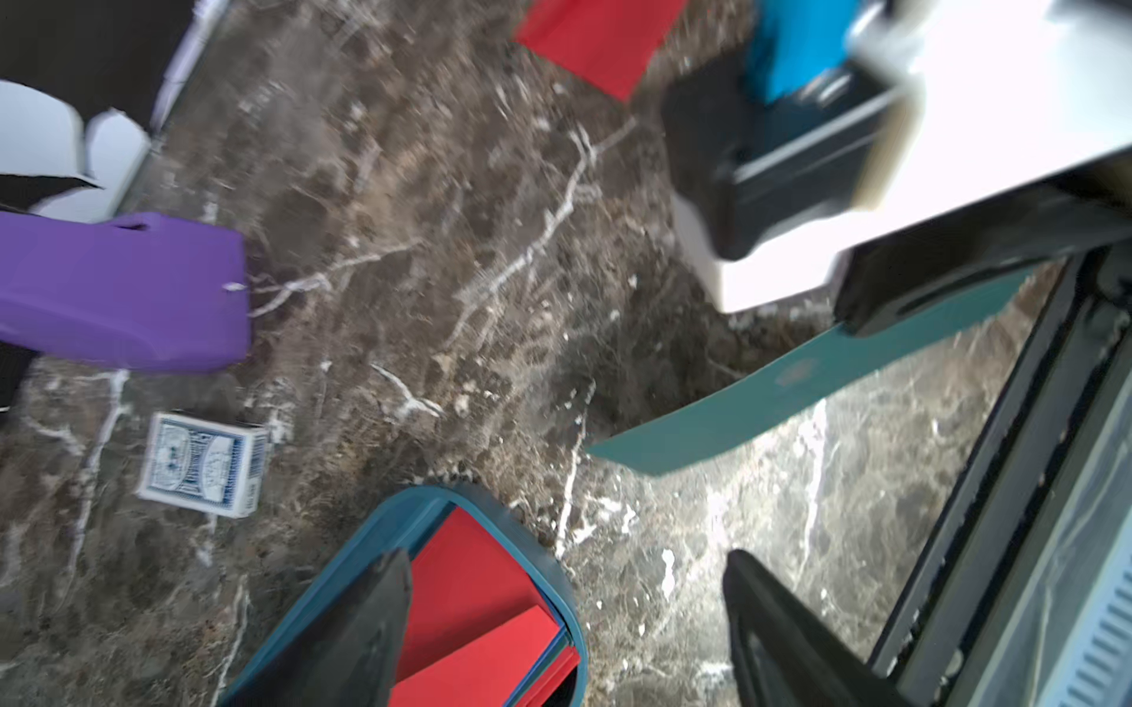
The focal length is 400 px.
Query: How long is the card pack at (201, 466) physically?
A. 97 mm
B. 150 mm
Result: A.
